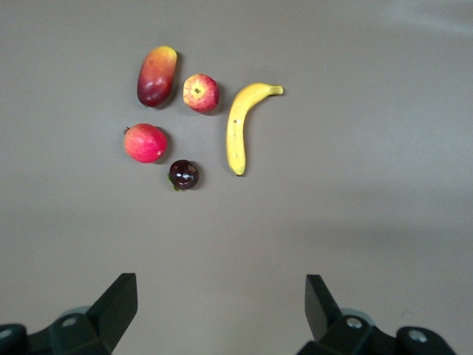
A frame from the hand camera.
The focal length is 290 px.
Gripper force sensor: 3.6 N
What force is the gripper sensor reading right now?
3.6 N
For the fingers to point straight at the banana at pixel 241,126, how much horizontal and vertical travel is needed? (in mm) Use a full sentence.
The gripper is lined up with the banana at pixel 241,126 once it moves 14 millimeters to the right and 132 millimeters up.
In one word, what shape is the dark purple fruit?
Round
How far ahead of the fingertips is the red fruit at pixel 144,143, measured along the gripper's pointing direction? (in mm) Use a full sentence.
Moving straight along its axis, the tool tip reaches the level of the red fruit at pixel 144,143 after 386 millimeters.
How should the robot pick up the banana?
Grip it gently across the middle so it doesn't get squashed or slip.
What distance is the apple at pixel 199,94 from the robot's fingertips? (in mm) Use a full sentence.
The apple at pixel 199,94 sits 428 millimeters from the gripper's fingertips.
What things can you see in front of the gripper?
There is a mango, an apple, a banana, a round pinkish-red fruit and a dark purple fruit on a grey surface.
